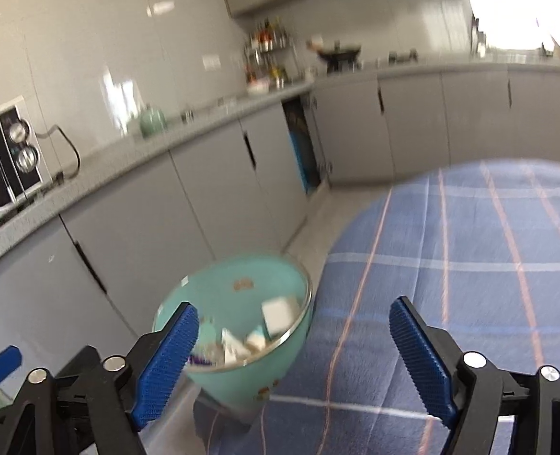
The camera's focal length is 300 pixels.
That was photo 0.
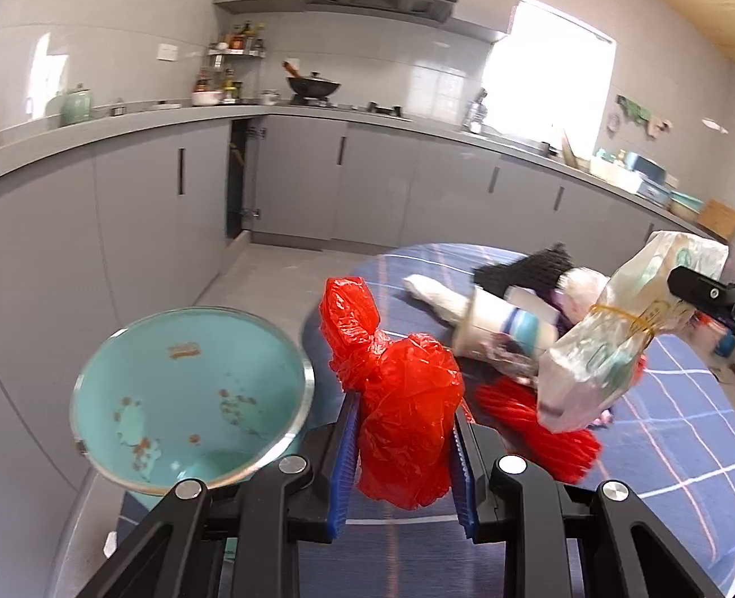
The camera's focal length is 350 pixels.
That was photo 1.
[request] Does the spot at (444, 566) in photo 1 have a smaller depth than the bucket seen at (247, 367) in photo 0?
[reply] Yes.
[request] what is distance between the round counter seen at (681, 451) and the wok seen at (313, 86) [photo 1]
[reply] 2060 millimetres.
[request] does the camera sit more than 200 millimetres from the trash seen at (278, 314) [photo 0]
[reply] Yes.
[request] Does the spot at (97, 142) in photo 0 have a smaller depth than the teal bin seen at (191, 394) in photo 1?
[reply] No.
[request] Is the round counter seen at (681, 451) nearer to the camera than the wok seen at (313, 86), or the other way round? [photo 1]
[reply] The round counter.
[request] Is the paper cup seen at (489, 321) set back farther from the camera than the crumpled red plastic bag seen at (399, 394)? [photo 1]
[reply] Yes.
